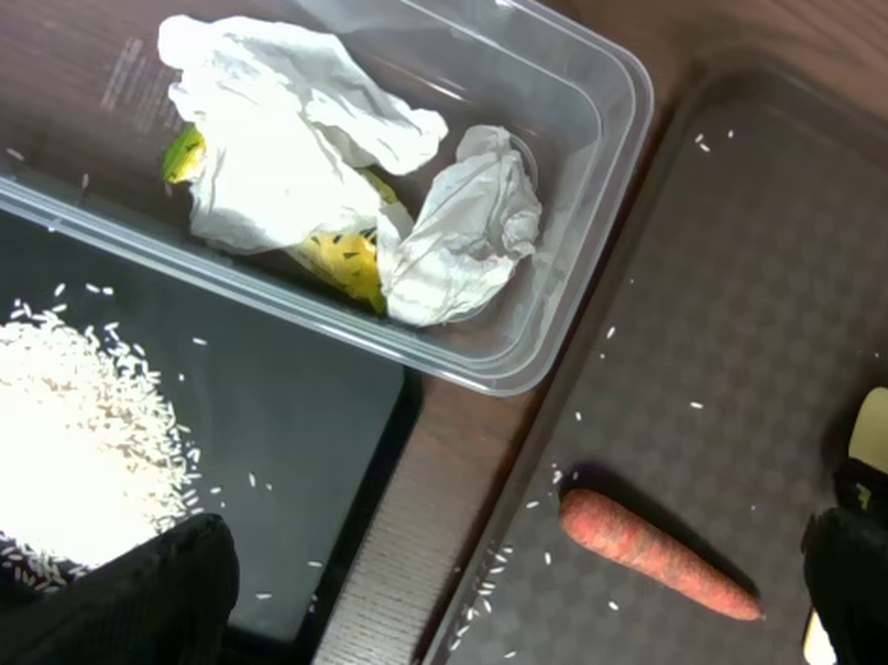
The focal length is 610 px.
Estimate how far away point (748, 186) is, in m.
0.325
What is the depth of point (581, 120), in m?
0.274
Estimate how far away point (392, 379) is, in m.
0.301
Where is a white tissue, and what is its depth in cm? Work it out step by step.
Position in the image: (446, 268)
Opposite edges: (388, 311), (522, 169)
Size in the image = √((522 - 388)² + (311 - 169)²) = 195 px
True size ≈ 9.0 cm
Distance = focal length × true size / size in the image = 610 × 9.0 / 195 = 28.2 cm
